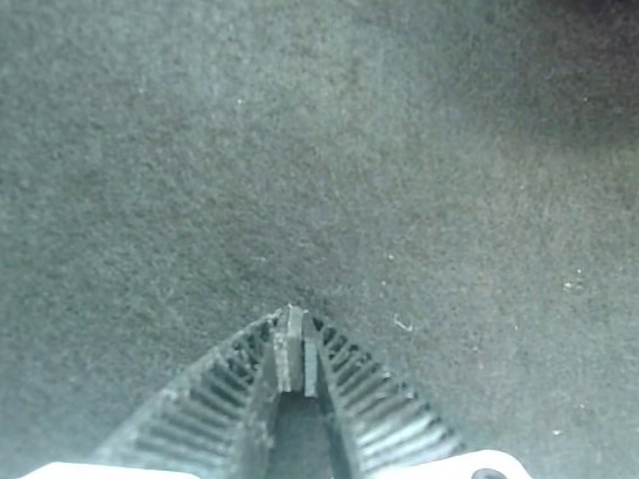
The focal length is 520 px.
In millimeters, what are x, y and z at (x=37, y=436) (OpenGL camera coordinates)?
(-73, -51, -140)

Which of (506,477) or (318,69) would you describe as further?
(318,69)

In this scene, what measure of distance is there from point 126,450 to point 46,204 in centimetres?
7.9

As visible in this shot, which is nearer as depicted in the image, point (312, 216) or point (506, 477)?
point (506, 477)

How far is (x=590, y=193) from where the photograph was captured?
0.147 meters

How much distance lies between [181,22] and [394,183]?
72 millimetres

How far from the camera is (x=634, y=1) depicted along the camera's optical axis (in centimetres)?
14.8

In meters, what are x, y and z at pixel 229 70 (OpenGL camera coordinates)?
(-0.024, 0.046, -0.143)

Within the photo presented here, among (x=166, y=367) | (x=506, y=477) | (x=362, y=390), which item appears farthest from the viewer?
(x=166, y=367)

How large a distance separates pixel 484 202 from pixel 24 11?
13.3cm

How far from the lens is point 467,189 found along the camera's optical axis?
0.479 feet

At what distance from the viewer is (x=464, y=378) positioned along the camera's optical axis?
0.146 meters

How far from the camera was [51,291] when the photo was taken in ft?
0.463

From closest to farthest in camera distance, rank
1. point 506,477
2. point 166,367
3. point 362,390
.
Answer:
1. point 506,477
2. point 362,390
3. point 166,367

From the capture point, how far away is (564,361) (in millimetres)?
146

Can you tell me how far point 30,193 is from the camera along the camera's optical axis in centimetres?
14.1

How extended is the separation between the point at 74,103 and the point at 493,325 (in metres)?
0.128

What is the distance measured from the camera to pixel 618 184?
0.484 ft

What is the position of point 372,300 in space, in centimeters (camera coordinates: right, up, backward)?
(1.5, -1.7, -14.5)

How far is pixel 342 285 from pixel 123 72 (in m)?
0.082

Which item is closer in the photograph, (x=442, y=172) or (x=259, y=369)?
(x=259, y=369)

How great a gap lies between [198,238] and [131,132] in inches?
1.30

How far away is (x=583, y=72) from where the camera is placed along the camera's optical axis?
0.148m
